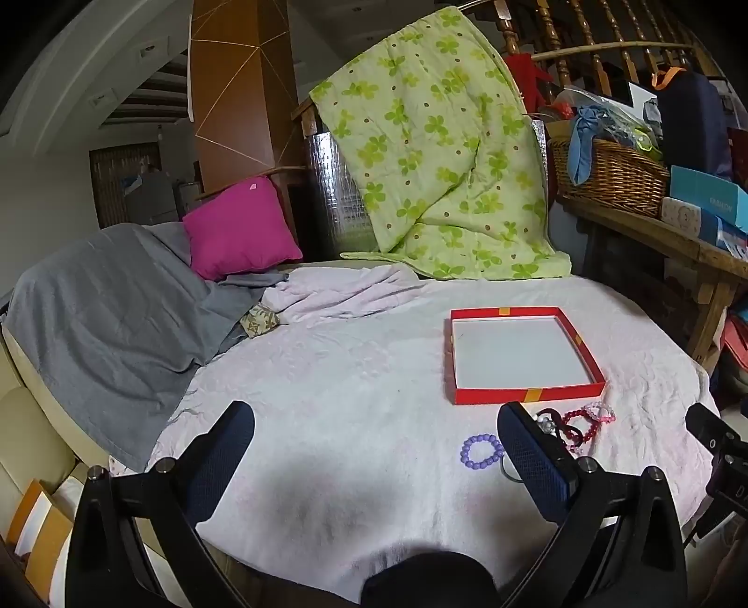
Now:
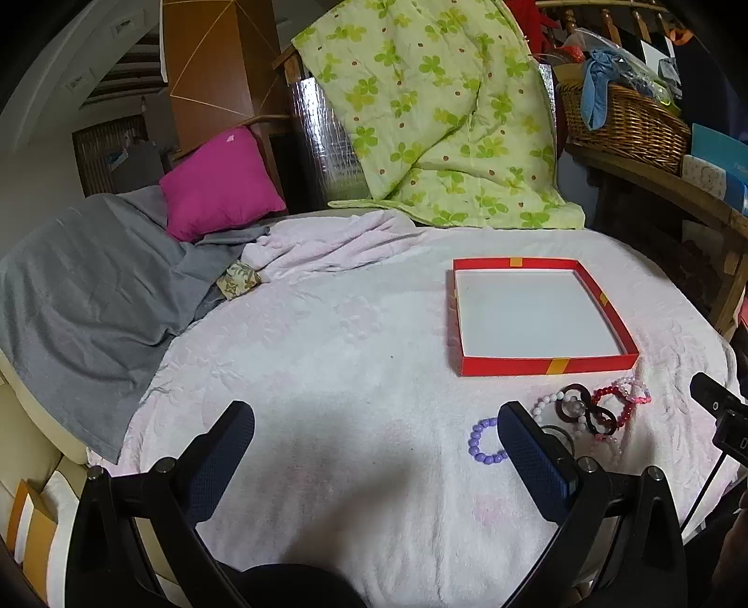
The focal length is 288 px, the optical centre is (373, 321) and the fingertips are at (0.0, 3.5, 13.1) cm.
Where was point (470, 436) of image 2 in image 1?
[461, 449]
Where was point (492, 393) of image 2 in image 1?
[480, 418]
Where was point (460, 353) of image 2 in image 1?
[454, 386]
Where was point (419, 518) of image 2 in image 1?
[422, 512]
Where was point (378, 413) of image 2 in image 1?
[389, 434]
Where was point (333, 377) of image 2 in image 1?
[350, 406]
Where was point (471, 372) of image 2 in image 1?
[463, 401]
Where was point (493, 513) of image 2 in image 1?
[480, 507]
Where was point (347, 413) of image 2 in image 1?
[363, 434]
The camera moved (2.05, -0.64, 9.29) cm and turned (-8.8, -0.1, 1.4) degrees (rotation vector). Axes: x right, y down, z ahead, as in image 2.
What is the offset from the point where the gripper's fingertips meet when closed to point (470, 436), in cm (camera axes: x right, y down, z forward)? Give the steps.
In image 1: (461, 449)
Lens distortion: too large to triangulate
Estimated depth ~ 27.7 cm
Right of the camera ~ 10.3 cm
Down from the camera ~ 12.3 cm
From the fingertips = (right, down, depth) - fingertips = (10.3, 12.3, 27.7) - (0.0, 3.5, 13.1) = (10.3, 8.8, 14.6) cm
Between the fingers? no
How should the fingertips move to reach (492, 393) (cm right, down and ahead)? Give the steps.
In image 1: (480, 418)
Lens distortion: too large to triangulate
Estimated depth ~ 31.3 cm
Right of the camera ~ 14.0 cm
Down from the camera ~ 8.6 cm
From the fingertips = (right, down, depth) - fingertips = (14.0, 8.6, 31.3) - (0.0, 3.5, 13.1) = (14.0, 5.1, 18.2) cm
Between the fingers? no
